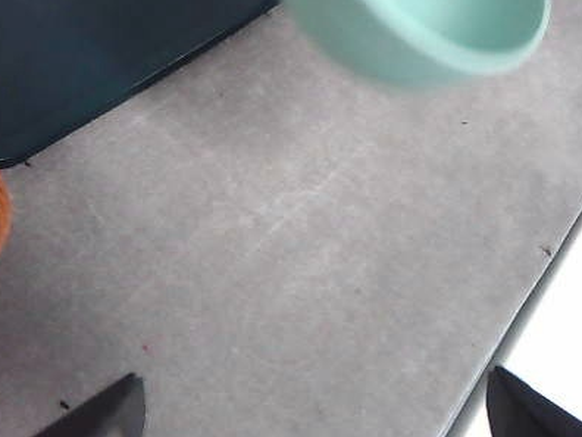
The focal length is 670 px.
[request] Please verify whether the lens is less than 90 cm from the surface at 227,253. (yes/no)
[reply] Yes.
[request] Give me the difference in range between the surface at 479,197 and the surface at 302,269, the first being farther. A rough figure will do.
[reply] Around 7 cm, I think.
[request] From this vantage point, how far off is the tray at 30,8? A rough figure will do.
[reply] That's 38 cm.
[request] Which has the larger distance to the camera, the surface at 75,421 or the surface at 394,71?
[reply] Probably the surface at 394,71.
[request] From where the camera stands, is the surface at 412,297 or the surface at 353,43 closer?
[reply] The surface at 353,43 is the nearer one.
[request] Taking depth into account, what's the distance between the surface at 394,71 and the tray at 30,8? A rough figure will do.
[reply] Best guess: 21 cm.
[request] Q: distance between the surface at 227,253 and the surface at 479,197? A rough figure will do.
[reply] Somewhere around 19 cm.
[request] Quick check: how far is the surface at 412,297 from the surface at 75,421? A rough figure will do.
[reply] Approximately 31 cm.
